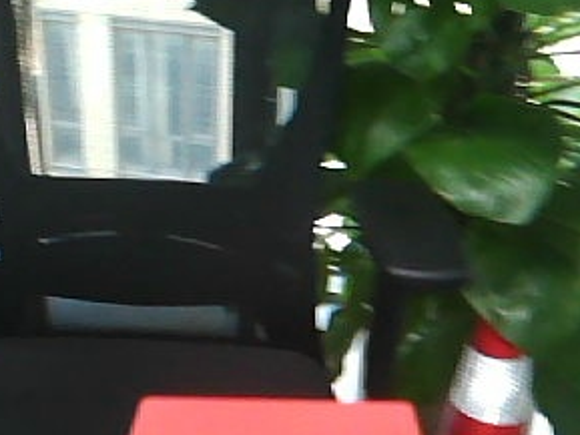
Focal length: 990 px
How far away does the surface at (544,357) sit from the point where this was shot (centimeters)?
123.7 centimeters

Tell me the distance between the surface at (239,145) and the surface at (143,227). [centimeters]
14.7 centimeters

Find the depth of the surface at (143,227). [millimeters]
1145 millimeters

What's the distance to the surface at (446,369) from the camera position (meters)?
1.280 meters

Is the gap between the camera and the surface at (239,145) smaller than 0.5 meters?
no

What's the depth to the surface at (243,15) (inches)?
44.2 inches

